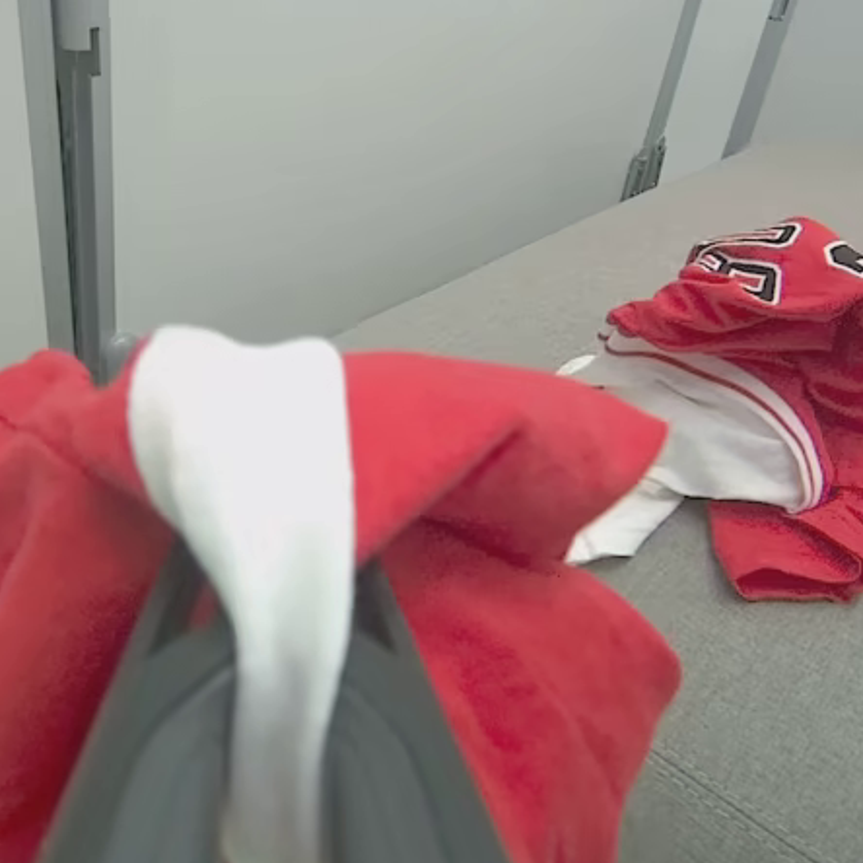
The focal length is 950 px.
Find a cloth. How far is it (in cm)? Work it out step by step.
Pixel: (784, 354)
Endpoints: (754, 232), (769, 597)
Apparent size = √((769 − 754)² + (597 − 232)²) = 365 px
Real size ≈ 17.3 cm
Depth = focal length × real size / apparent size = 950 × 17.3 / 365 = 45.0 cm
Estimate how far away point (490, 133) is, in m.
1.147
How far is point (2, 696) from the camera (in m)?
0.103
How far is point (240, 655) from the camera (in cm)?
7.8
